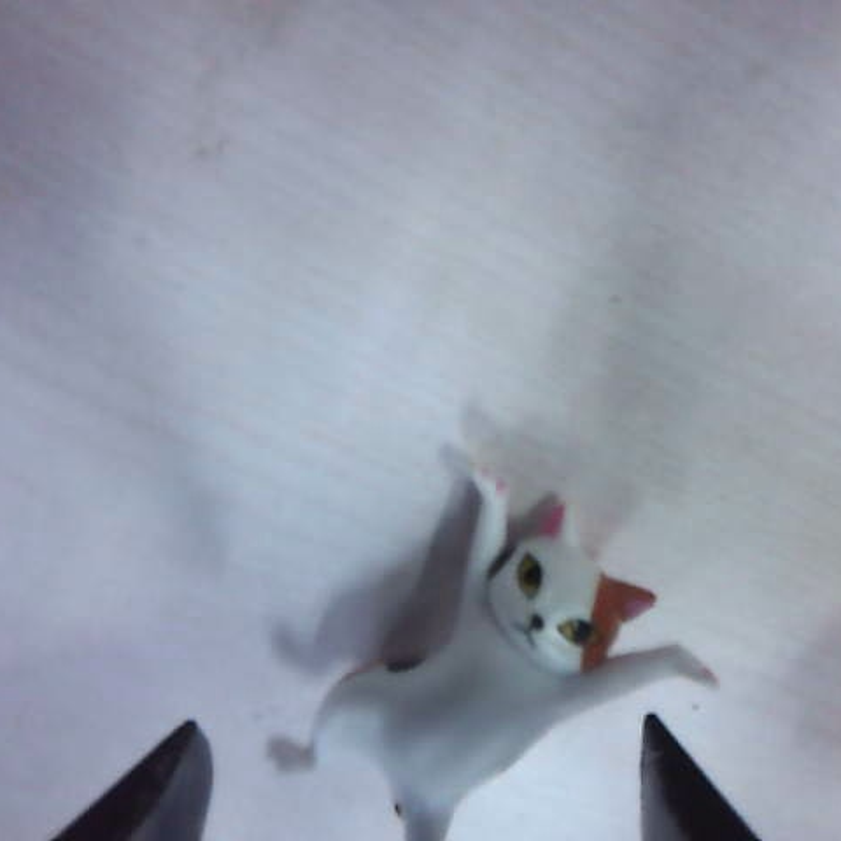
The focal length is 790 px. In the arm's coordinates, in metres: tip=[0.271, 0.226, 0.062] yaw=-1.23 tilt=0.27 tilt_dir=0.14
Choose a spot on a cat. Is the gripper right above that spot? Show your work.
Cat: pixel (421, 798)
Spot straight below the gripper: (441, 606)
Offset right in the picture: about -0.002 m
Offset up in the picture: about -0.021 m
Picture right, in the arm's axes = (cos(yaw), sin(yaw)) = (cos(-1.23), sin(-1.23)) = (0.334, -0.942)
Picture up, in the arm's axes = (-sin(yaw), cos(yaw)) = (0.942, 0.334)
Move = offset right * picture right + offset up * picture up = -0.002 * (0.334, -0.942) + (-0.021) * (0.942, 0.334) = (-0.020, -0.005) m
New position = tip + move = (0.271, 0.226) + (-0.020, -0.005) = (0.251, 0.221) m
Length of the move = sqrt((-0.020)^2 + (-0.005)^2) = 0.021 m
Lined up (within 0.02 m)? 0.021 >= 0.02, so no
